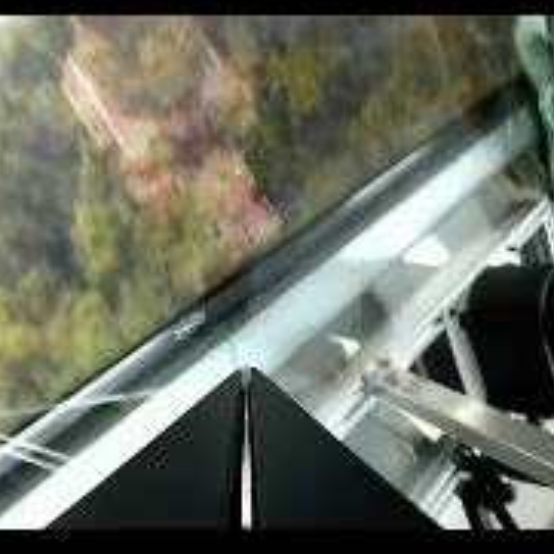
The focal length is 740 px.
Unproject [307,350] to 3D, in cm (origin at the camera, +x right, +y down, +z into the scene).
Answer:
(2.3, 5.6, 56.6)

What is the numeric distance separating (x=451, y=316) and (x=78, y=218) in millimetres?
369

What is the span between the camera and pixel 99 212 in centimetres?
45.0

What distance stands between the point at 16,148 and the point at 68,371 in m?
0.14

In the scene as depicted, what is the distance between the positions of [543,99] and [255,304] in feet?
1.54

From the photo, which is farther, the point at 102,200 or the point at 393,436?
the point at 393,436

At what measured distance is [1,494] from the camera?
39.9cm

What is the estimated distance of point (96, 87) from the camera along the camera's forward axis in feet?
1.46

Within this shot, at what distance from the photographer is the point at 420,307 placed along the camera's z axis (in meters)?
0.66

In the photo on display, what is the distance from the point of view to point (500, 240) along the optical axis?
29.68 inches

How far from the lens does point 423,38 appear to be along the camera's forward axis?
710mm

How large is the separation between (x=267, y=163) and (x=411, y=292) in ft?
0.63

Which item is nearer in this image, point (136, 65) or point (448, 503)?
point (136, 65)

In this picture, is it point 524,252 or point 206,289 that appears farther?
point 524,252

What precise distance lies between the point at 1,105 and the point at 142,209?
0.11 m

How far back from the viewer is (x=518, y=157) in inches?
32.11

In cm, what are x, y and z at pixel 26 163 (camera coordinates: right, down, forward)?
(-14.2, -6.4, 41.2)

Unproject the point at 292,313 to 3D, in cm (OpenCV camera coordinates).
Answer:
(1.1, 2.8, 55.1)

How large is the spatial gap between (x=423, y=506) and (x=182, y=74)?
413 millimetres

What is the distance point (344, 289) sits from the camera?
1.950 ft

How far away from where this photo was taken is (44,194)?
0.42 meters
